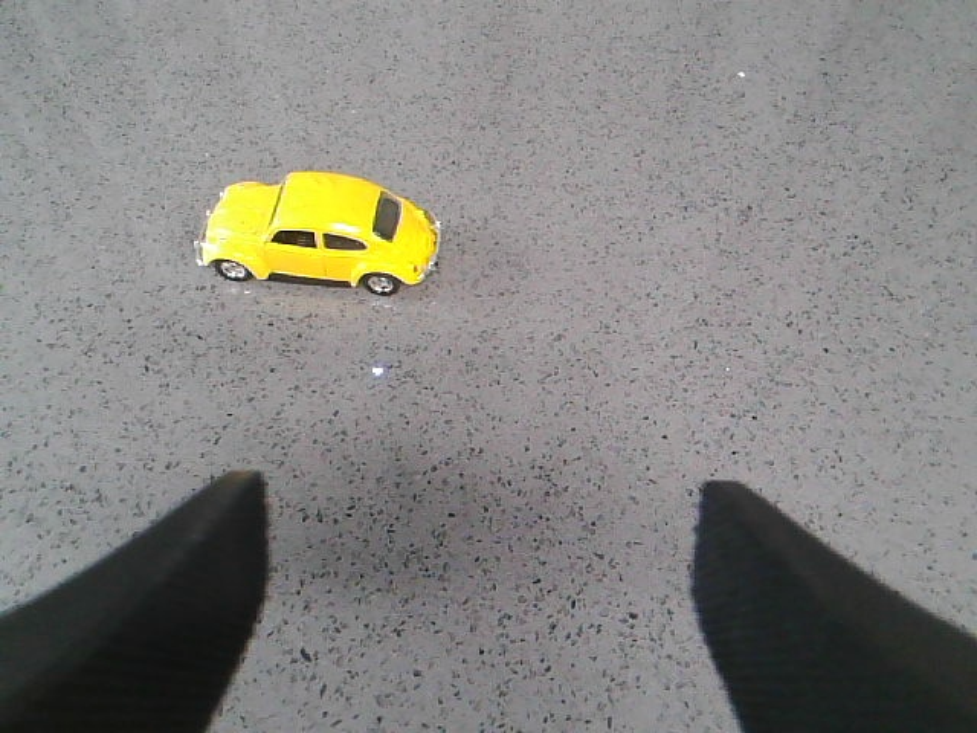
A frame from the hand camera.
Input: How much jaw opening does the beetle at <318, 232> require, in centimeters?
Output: 4.8 centimeters
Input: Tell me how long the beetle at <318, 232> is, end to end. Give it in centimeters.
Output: 10.6 centimeters
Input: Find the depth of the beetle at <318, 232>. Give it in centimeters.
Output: 32.6 centimeters
